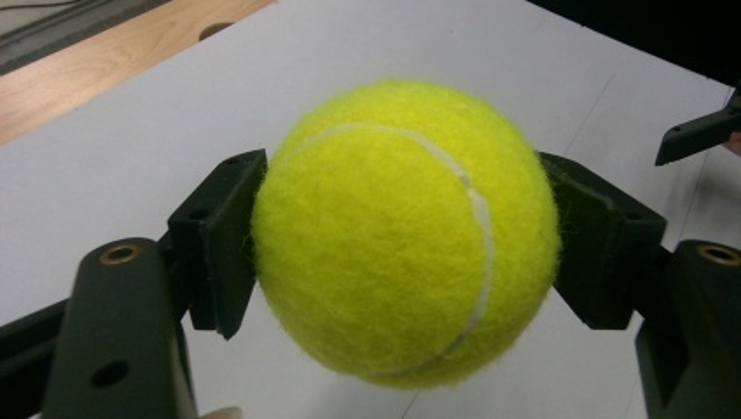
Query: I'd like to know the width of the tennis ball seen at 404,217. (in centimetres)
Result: 6.7 centimetres
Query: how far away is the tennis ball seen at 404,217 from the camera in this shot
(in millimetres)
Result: 71 millimetres
